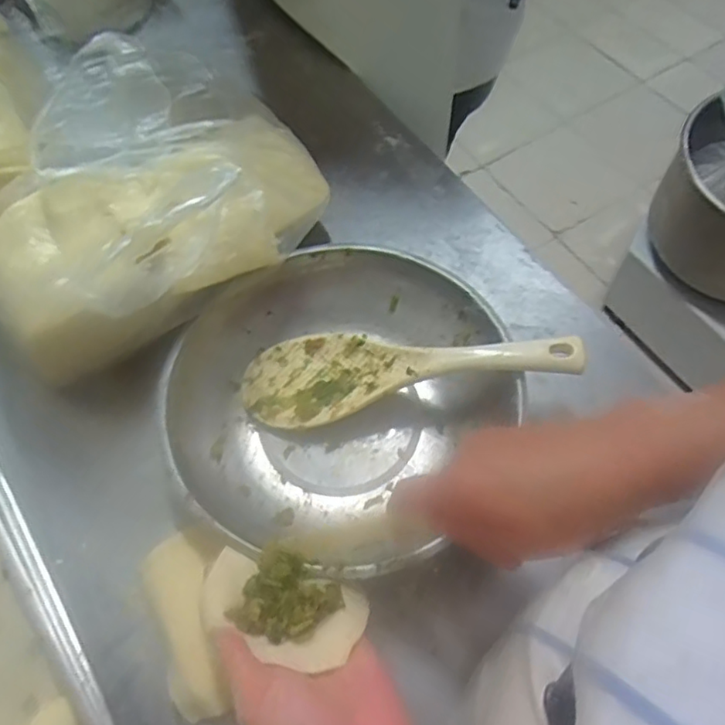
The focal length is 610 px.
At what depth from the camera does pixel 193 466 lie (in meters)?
0.427

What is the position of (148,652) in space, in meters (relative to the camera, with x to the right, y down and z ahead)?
(-0.141, 0.192, 0.404)

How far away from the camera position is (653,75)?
87.73 inches

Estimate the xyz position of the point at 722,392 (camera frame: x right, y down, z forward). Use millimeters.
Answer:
(176, 15, 300)

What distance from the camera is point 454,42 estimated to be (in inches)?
25.94

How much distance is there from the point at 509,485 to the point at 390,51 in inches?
21.20

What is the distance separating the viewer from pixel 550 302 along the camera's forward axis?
52.5 centimetres

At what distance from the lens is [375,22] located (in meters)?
0.637

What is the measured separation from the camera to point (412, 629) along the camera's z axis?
16.06 inches

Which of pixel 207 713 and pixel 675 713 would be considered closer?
pixel 675 713

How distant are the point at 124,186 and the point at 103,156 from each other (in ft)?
0.092

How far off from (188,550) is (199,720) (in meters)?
0.102

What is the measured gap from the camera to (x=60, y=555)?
16.92 inches

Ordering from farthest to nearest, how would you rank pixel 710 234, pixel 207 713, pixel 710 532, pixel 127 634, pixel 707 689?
1. pixel 710 234
2. pixel 127 634
3. pixel 207 713
4. pixel 710 532
5. pixel 707 689

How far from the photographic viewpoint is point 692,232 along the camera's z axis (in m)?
1.080

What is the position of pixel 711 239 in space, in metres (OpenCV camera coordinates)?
(0.618, -0.217, 1.085)

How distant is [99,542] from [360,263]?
285mm

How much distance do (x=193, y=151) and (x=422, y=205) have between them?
22.8cm

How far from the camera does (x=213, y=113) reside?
47.1 centimetres

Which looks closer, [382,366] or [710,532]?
[710,532]

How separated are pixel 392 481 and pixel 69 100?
352 mm

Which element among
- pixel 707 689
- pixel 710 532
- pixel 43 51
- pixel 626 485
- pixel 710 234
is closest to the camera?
pixel 707 689

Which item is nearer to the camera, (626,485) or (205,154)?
(626,485)
